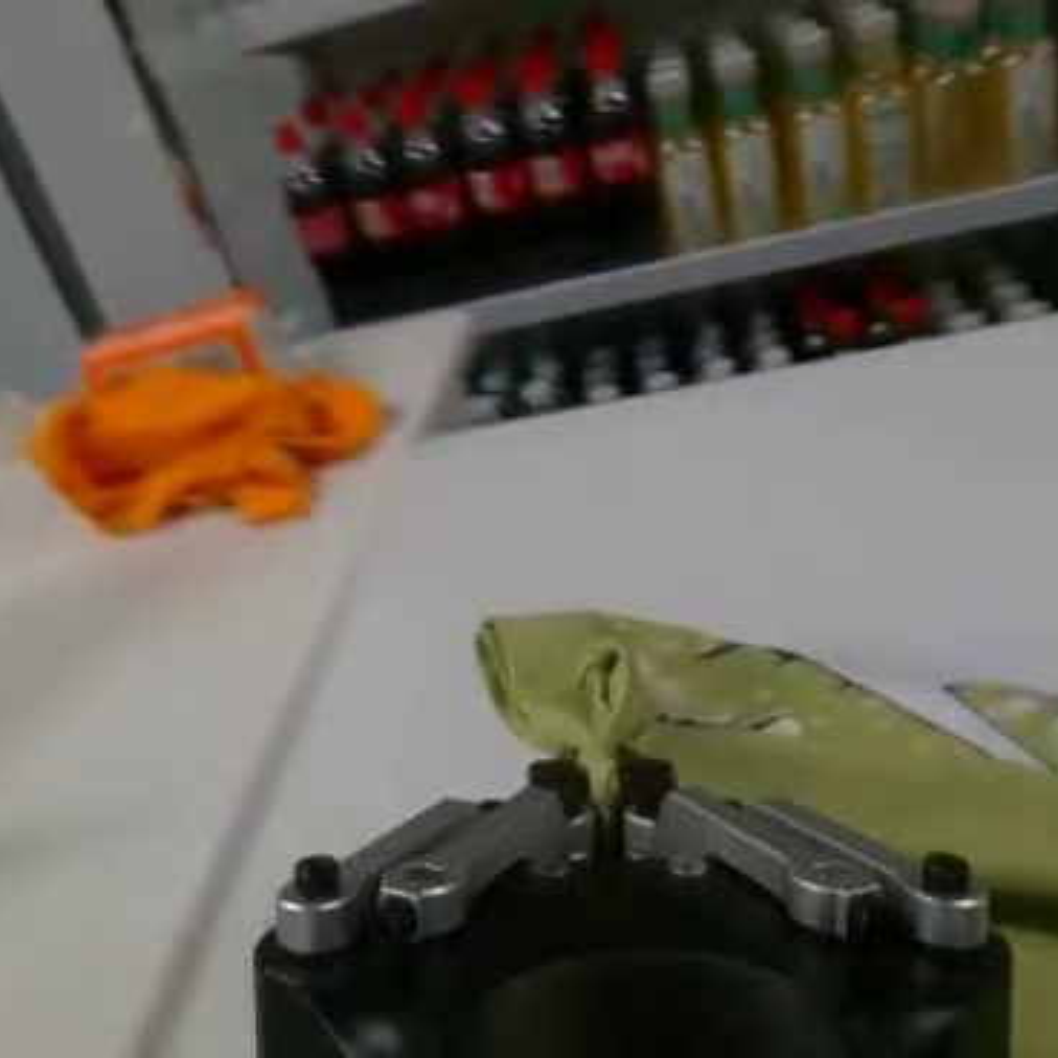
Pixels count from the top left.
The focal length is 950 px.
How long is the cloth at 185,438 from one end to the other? Probably 0.231 meters.
